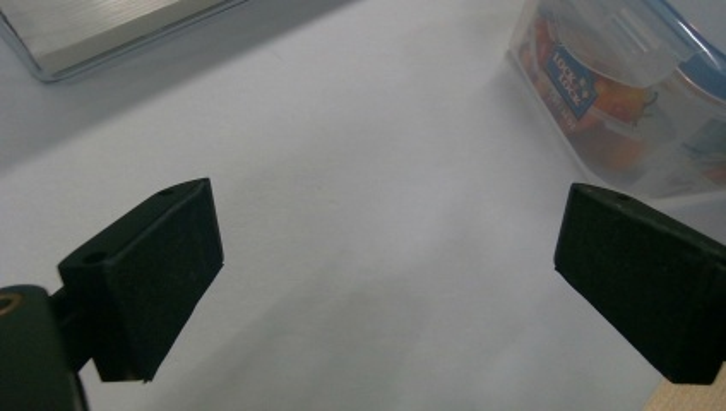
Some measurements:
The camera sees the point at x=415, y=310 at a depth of 13.1 centimetres.
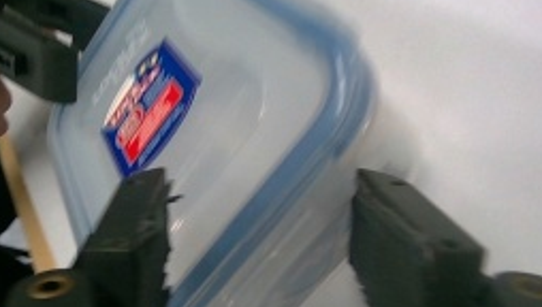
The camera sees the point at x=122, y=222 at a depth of 7.7 centimetres.
